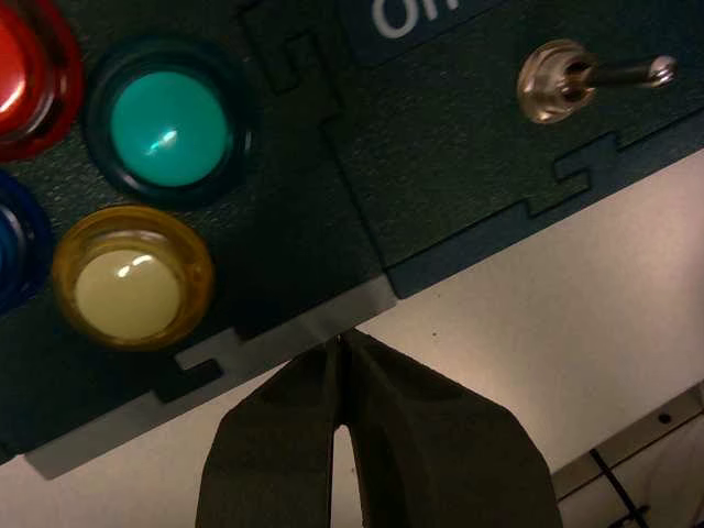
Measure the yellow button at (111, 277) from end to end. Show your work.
Real span ≈ 3.3 cm
Opposite edges: (53, 277), (212, 277)
Span in the image = 212 − 53 = 159 px
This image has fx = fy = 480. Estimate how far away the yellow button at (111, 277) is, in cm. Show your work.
Depth = focal length × real span ÷ span in the image = 480 × 3.3 ÷ 159 = 10.0 cm
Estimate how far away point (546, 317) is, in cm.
23.6
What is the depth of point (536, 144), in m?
0.110
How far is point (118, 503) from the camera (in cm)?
23.6
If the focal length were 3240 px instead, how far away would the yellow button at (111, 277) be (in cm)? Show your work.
Depth = focal length × real span ÷ span in the image = 3240 × 3.3 ÷ 159 = 67.2 cm
